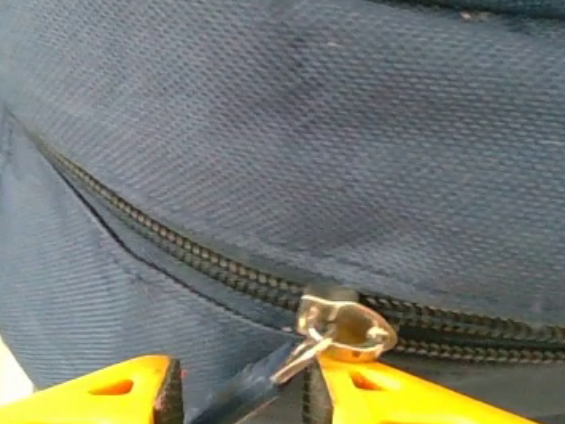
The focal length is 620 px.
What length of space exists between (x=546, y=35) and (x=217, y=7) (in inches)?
1.51

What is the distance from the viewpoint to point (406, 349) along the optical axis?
9.2 cm

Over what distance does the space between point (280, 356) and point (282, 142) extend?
0.105 ft

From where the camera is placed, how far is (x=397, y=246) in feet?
0.27

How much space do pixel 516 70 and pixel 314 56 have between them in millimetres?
23

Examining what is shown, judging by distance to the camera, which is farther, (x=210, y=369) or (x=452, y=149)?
(x=210, y=369)

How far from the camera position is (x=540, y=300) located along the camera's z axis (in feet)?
0.27

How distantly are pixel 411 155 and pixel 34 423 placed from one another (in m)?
0.05

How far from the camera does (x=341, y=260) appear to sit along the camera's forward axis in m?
0.09

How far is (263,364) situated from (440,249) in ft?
0.10

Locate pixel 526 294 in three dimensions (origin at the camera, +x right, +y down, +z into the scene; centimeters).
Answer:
(3.1, 1.0, 8.2)

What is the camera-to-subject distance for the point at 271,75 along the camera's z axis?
7.4cm

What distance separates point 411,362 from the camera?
9.5 centimetres

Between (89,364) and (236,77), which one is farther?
(89,364)

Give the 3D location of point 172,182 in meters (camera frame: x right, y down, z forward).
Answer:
(-0.015, -0.004, 0.084)

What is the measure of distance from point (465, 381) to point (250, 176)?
51 mm

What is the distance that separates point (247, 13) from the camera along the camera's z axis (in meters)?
0.07

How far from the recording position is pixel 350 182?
0.08m

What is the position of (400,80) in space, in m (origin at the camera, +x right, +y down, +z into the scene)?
(0.014, -0.015, 0.072)

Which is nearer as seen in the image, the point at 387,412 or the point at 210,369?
the point at 387,412

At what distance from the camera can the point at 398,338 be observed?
9.1 cm
